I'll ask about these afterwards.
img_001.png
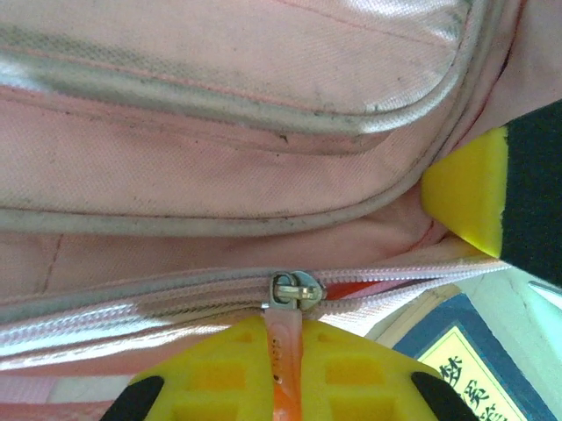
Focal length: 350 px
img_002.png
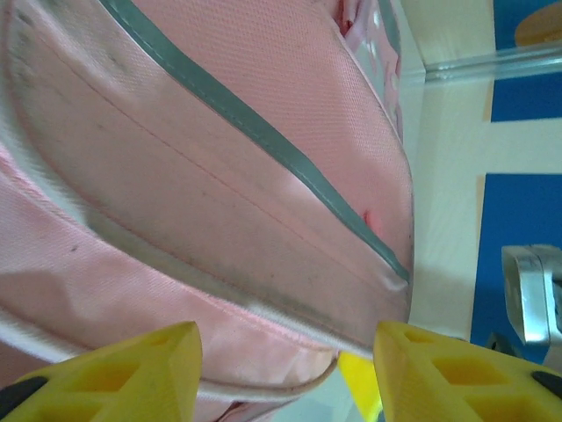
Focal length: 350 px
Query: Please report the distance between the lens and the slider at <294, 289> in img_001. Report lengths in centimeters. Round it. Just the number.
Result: 9
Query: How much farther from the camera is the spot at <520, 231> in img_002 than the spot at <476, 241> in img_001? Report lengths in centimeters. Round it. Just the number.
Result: 55
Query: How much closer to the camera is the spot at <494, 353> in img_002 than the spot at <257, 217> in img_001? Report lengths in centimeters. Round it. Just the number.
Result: 4
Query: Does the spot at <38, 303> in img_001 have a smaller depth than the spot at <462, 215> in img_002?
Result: yes
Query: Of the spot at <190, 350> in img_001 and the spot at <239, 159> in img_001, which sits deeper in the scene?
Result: spot at <239, 159> in img_001
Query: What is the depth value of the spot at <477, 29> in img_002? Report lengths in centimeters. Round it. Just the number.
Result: 65
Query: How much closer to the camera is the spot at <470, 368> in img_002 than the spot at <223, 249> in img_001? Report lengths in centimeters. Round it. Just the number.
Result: 4
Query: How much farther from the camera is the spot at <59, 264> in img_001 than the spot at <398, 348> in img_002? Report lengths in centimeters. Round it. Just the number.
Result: 2
